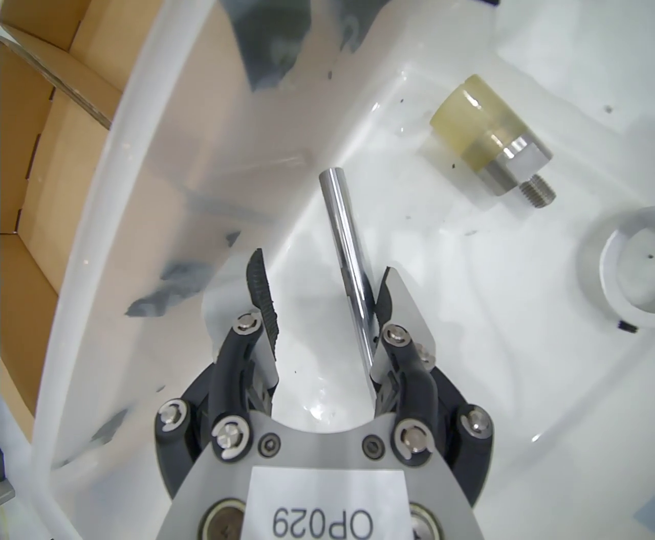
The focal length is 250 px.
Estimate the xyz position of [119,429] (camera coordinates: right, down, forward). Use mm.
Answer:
(-118, 92, 137)

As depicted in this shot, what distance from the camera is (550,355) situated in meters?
0.109

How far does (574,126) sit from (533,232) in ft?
0.169

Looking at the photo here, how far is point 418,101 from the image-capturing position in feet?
0.395

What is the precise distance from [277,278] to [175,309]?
60 mm

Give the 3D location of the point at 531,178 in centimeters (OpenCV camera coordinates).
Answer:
(8.9, -4.0, 9.7)

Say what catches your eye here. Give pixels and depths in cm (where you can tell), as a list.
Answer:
- clear bin (117, 133)
- shiny metal rod (345, 247): 12.9 cm
- metal ring (613, 266)

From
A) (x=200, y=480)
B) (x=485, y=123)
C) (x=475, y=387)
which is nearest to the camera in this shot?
(x=200, y=480)

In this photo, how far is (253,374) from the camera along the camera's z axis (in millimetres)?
78

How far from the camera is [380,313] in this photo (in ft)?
0.368

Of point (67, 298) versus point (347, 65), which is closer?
point (67, 298)

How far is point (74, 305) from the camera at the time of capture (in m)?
0.075

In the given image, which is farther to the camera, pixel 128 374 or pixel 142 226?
pixel 128 374

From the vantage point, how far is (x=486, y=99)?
0.093 metres

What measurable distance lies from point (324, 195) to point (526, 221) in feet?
0.321

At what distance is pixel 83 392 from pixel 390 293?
138mm

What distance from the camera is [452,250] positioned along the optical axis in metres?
0.121

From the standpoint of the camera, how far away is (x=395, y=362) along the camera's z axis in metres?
0.080
